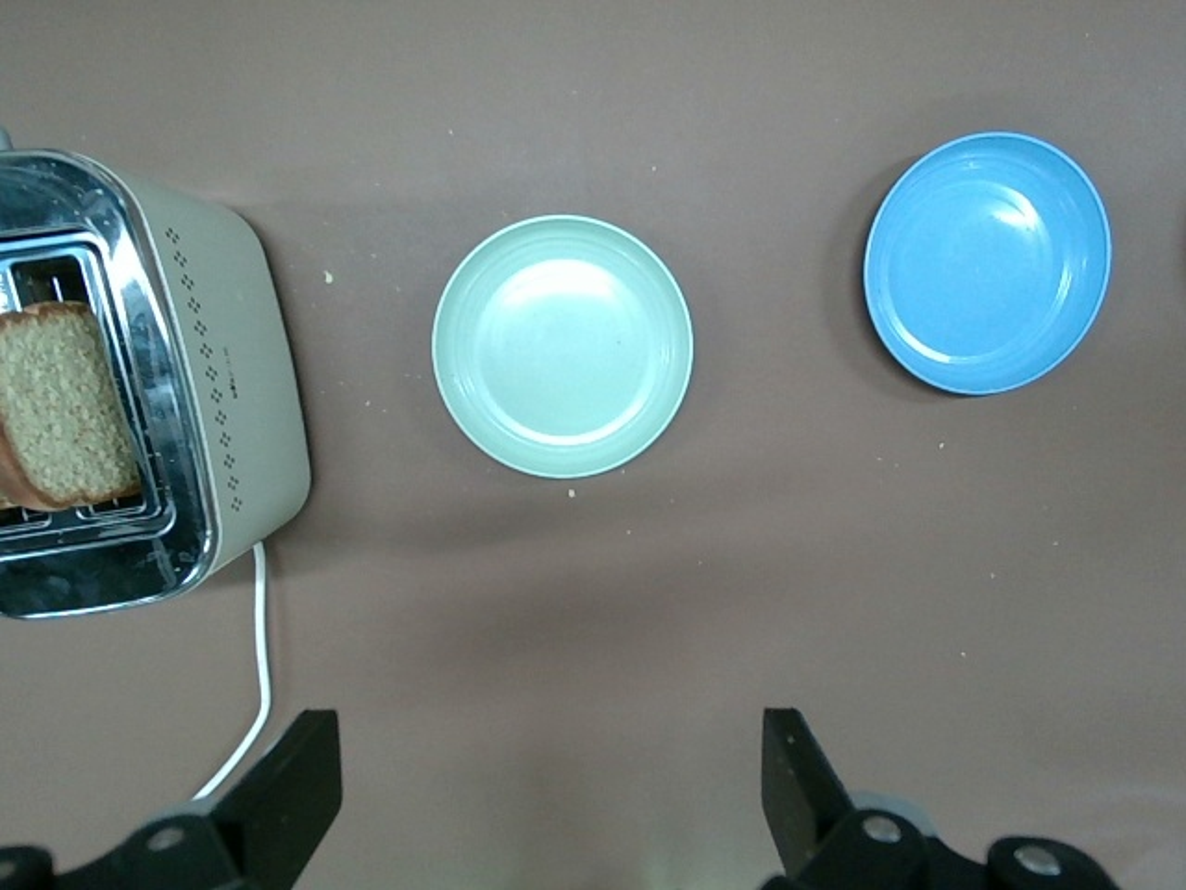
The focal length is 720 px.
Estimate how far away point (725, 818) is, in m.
0.653
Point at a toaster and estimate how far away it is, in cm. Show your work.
Position in the image: (171, 273)
Edge pixels: (154, 184), (154, 599)
Size in the image = 599 - 184 = 415 px
Actual size ≈ 23.9 cm
Distance = focal length × actual size / size in the image = 720 × 23.9 / 415 = 41.5 cm
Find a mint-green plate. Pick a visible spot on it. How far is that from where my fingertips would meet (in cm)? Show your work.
Where the fingertips would meet: pixel (554, 724), depth ≈ 16.4 cm
Mint-green plate: pixel (562, 332), depth ≈ 56.6 cm
Forward = object depth - fingertip depth = 56.6 - 16.4 = 40.2 cm
Right of the fingertips ≈ -1.9 cm
Down from the fingertips ≈ -15.7 cm
Total distance = √(forward² + right² + down²) = √(40.2² + (-1.9)² + (-15.7)²) = 43.2 cm
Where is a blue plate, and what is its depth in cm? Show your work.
Position in the image: (990, 241)
Edge pixels: (894, 355), (1080, 169)
Size in the image = √((1080 - 894)² + (355 - 169)²) = 263 px
Actual size ≈ 19.9 cm
Distance = focal length × actual size / size in the image = 720 × 19.9 / 263 = 54.5 cm
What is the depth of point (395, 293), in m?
0.560
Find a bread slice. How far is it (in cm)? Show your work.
Position in the image: (67, 455)
Edge pixels: (41, 303), (73, 504)
Size in the image = √((73 - 41)² + (504 - 303)²) = 204 px
Actual size ≈ 10.5 cm
Distance = focal length × actual size / size in the image = 720 × 10.5 / 204 = 37.1 cm
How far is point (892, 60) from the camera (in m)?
0.549
